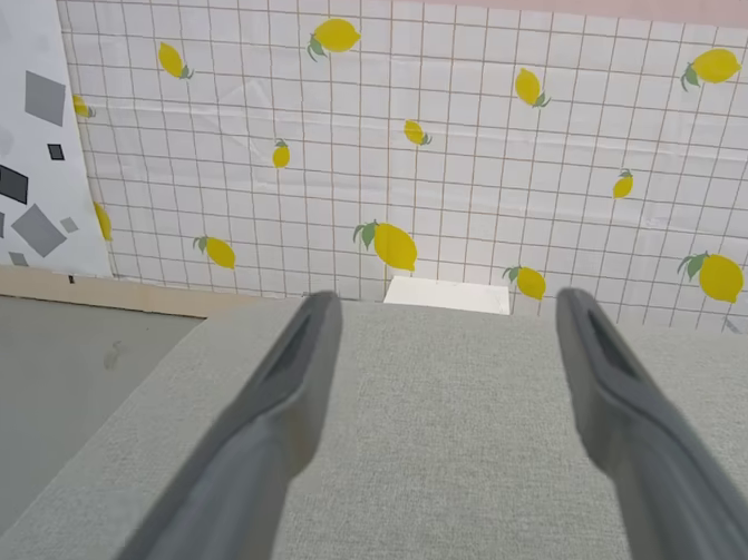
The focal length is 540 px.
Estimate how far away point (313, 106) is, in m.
0.89
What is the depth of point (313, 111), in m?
0.89
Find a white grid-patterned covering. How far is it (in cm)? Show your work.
Position in the image: (495, 195)
Opposite edges: (430, 276), (451, 6)
Size in the image = sqrt((451 - 430)**2 + (276 - 6)**2) = 271 px
True size ~ 45.2 cm
Distance from the camera = focal length * true size / size in the image = 540 * 45.2 / 271 = 90.1 cm
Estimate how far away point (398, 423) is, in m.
0.34
